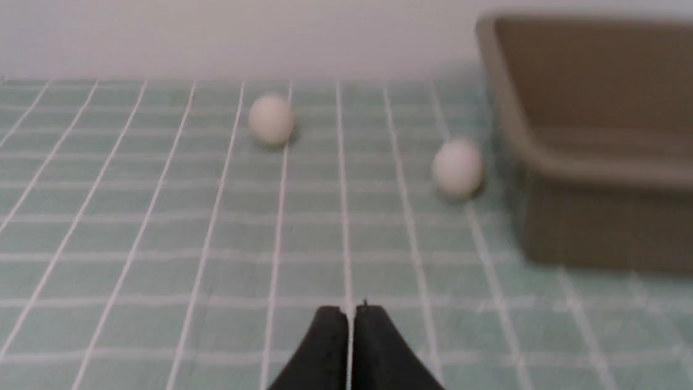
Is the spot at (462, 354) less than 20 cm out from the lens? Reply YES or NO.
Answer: NO
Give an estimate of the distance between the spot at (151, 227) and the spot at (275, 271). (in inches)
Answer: 3.7
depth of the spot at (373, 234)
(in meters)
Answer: 0.390
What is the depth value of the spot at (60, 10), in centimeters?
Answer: 52.7
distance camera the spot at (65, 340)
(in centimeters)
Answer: 29.9
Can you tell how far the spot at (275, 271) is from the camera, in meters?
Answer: 0.353
